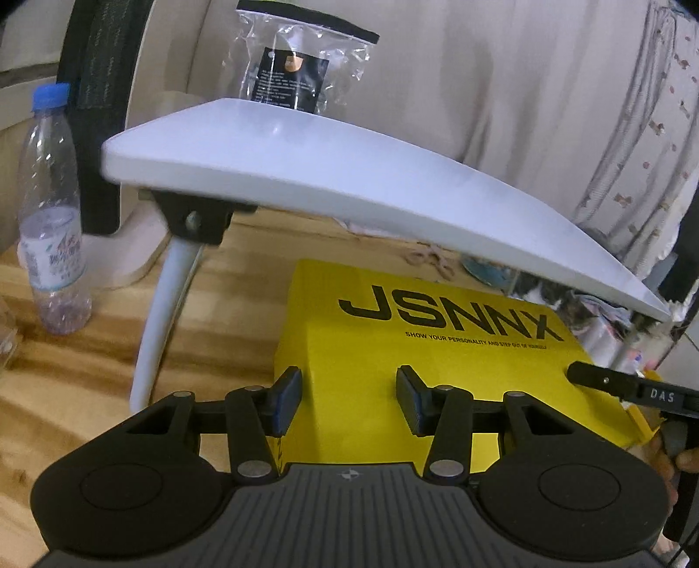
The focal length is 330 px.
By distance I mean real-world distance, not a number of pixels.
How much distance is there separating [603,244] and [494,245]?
0.998 meters

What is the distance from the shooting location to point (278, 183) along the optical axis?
0.317 ft

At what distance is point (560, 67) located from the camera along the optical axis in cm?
53.4

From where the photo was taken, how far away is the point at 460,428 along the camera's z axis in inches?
3.02

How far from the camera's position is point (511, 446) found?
0.230 ft

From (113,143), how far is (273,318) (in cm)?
27.9

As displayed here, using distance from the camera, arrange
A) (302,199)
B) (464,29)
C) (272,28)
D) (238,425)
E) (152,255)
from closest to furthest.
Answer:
(238,425) < (302,199) < (152,255) < (272,28) < (464,29)

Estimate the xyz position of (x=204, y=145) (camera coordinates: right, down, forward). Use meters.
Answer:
(-0.057, -0.058, 0.109)

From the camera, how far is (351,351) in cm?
17.1

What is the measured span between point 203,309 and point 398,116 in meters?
0.596

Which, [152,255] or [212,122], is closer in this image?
[212,122]

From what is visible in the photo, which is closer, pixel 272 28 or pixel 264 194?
pixel 264 194

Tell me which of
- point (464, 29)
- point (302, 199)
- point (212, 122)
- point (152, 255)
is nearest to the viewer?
point (302, 199)

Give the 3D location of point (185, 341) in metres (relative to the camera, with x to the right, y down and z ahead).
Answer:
(-0.159, 0.046, 0.284)

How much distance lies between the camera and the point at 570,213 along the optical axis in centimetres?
79.8

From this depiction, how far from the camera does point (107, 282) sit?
0.953 feet

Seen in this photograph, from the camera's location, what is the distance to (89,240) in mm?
308

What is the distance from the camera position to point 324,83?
0.555 metres

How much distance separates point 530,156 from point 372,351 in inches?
30.51

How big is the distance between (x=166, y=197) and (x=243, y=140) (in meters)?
0.053

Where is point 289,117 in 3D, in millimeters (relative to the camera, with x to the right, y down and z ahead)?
(-51, -149, 242)

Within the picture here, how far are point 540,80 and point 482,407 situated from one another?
2.778ft
